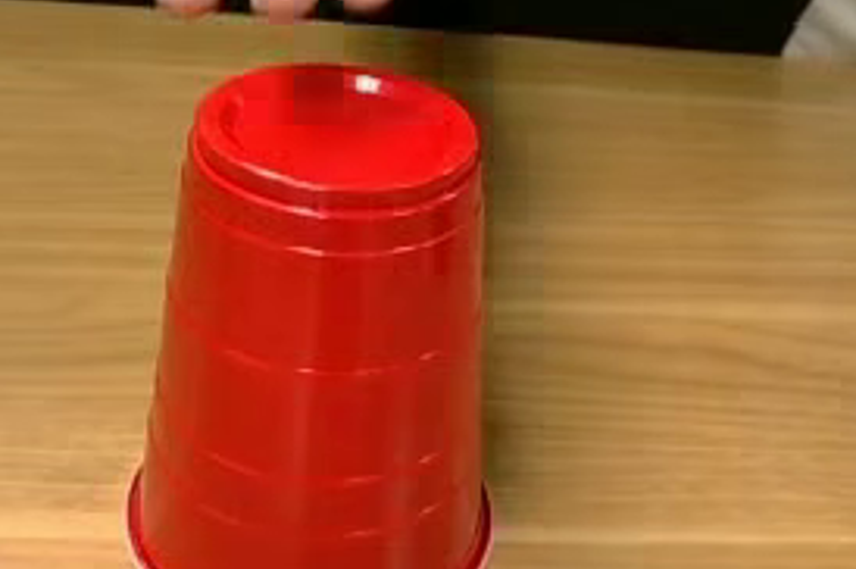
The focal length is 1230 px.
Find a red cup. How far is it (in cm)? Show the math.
Location: (307, 492)
Edges: (160, 357), (479, 357)
Size in pixels = 479 - 160 = 319 px
True size ≈ 7.0 cm
Depth = focal length × true size / size in pixels = 1230 × 7.0 / 319 = 27.0 cm
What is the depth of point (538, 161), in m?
0.508
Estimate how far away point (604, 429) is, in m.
0.365
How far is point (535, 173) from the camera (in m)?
0.499
